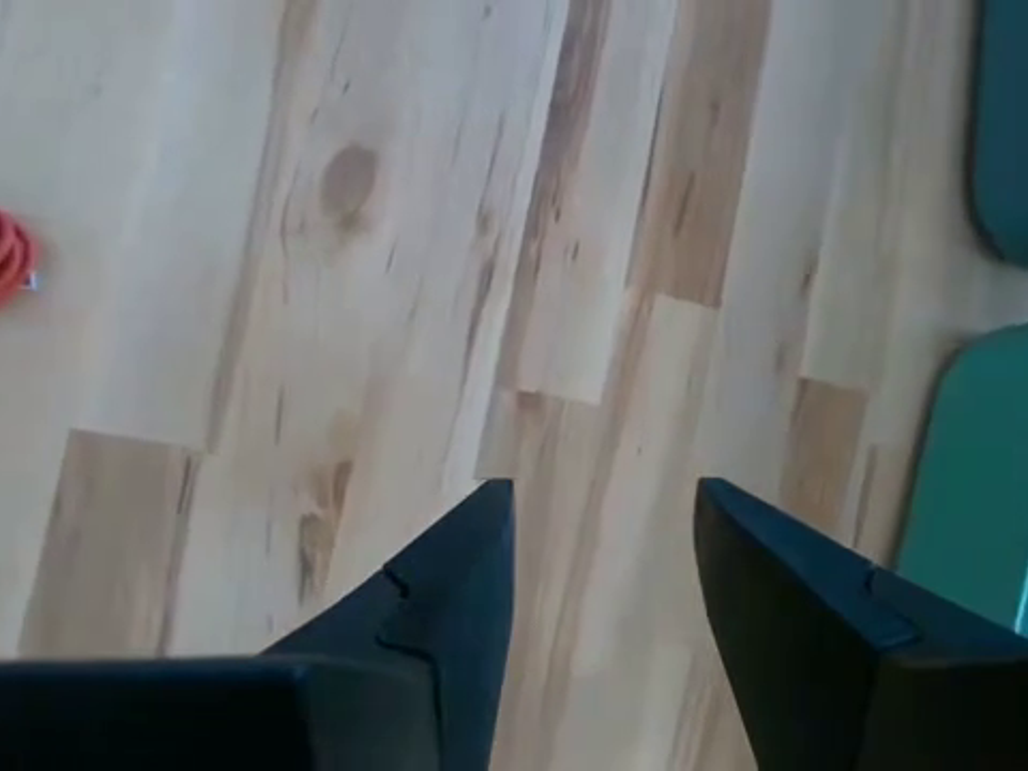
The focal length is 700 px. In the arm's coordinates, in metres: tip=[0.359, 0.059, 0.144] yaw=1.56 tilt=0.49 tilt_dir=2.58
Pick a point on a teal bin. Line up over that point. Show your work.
Teal bin: pixel (1014, 525)
Where the gripper would land: (464, 455)
Offset right in the image: about 0.195 m
Offset up in the image: about -0.025 m
Image right, in the arm's axes = (cos(yaw), sin(yaw)) = (cos(1.56), sin(1.56)) = (0.011, 1.000)
Image up, in the arm's axes = (-sin(yaw), cos(yaw)) = (-1.000, 0.011)
Move = offset right * image right + offset up * image up = 0.195 * (0.011, 1.000) + (-0.025) * (-1.000, 0.011) = (0.027, 0.195) m
Target = tip + move = (0.359, 0.059) + (0.027, 0.195) = (0.386, 0.254) m
Distance to move = sqrt(0.027^2 + 0.195^2) = 0.197 m
Lined up before the move (within 0.02 m)? 0.197 >= 0.02, so no
